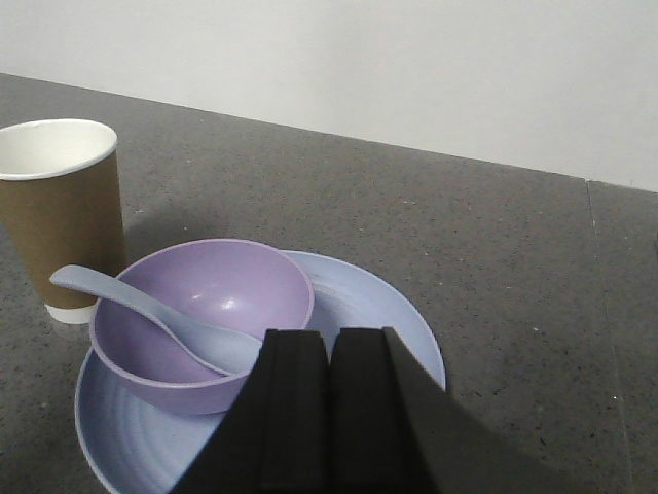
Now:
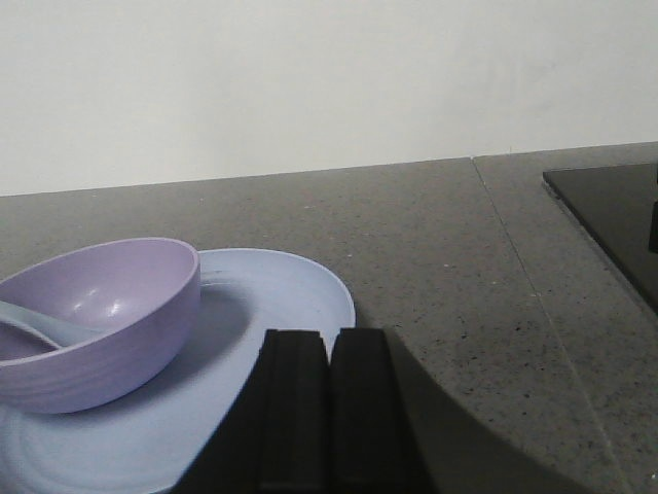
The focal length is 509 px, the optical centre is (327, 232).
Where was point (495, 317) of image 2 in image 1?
[572, 414]
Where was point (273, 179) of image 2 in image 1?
[376, 150]
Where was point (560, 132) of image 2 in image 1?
out of view
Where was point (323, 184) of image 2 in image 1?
[425, 173]
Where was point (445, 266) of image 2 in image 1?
[534, 330]
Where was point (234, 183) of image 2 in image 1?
[337, 144]
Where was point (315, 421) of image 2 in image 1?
on the gripper
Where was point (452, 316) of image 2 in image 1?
[531, 399]
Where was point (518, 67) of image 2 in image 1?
out of view
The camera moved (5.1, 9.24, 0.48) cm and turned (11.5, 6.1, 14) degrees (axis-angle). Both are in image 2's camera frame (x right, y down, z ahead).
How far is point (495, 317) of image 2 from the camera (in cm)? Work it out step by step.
In image 1: (572, 414)
Lens distortion: small
Corrected for the turn = (572, 414) rotated by (-11.5, -6.1, -14) degrees = (575, 462)
Parallax in y = 462 - 317 = 145 px
Pixels from centre = 462 - 232 = 230 px
Depth = (focal length * move down - pixels from centre * move ahead) / parallax = (509 * 9.24 - 230 * 0.48) / 145 = (4703.16 - 110.4) / 145 = 4592.76 / 145 = 31.7 cm
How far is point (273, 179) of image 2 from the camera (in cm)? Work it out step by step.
In image 1: (376, 150)
Lens distortion: small
Corrected for the turn = (376, 150) rotated by (-11.5, -6.1, -14) degrees = (313, 249)
Parallax in y = 249 - 179 = 70 px
Pixels from centre = 249 - 232 = 17 px
Depth = (focal length * move down - pixels from centre * move ahead) / parallax = (509 * 9.24 - 17 * 0.48) / 70 = (4703.16 - 8.16) / 70 = 4695 / 70 = 67.1 cm
